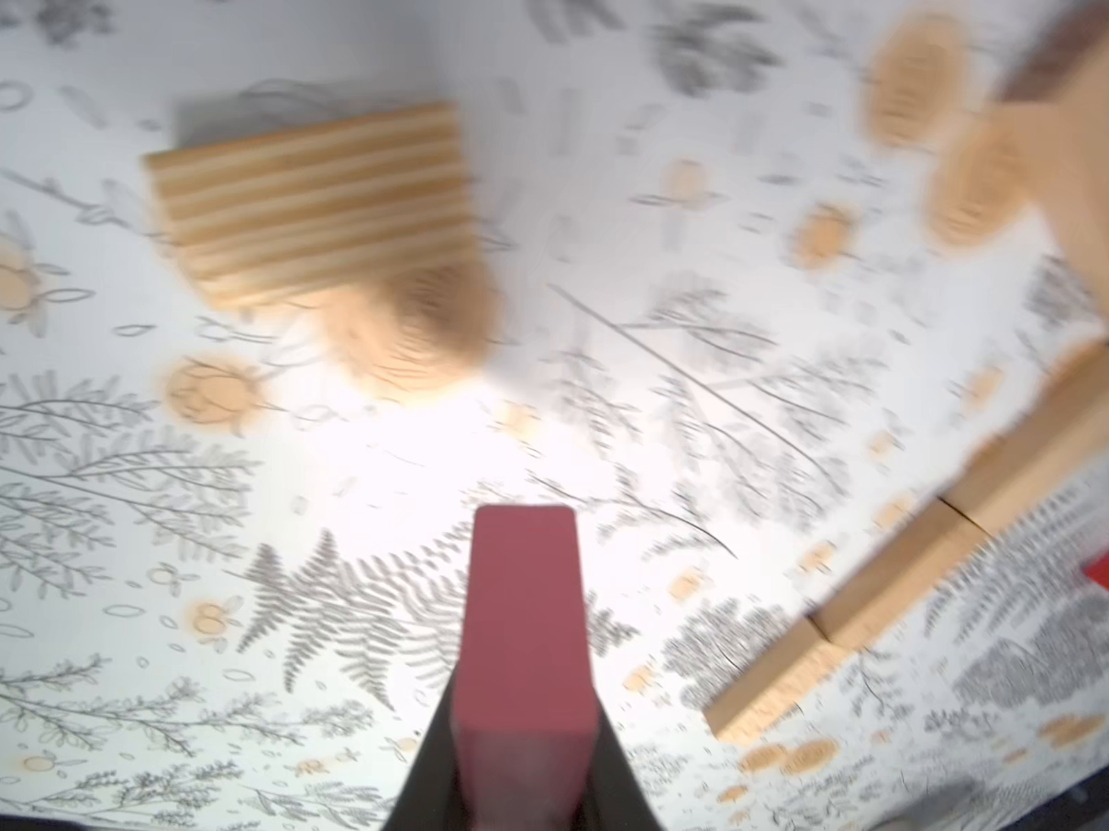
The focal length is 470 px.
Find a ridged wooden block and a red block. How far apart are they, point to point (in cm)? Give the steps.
Ridged wooden block: pixel (294, 212), depth ~ 9.5 cm
Red block: pixel (525, 699), depth ~ 6.1 cm
Gap in the image plane ~ 8.7 cm
Depth gap = 9.5 - 6.1 = 3.4 cm
Distance = sqrt(gap in the image plane**2 + depth gap**2) = sqrt(8.7**2 + 3.4**2) = 9.3 cm
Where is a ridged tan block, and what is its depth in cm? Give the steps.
Position in the image: (802, 659)
Opposite edges: (717, 738), (823, 638)
Size in pixels = sqrt((823 - 717)**2 + (738 - 638)**2) = 146 px
Physical size ~ 7.3 cm
Depth = focal length * physical size / size in pixels = 470 * 7.3 / 146 = 23.5 cm
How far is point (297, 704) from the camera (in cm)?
18.6
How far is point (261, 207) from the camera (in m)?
0.094
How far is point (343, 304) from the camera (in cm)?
11.9
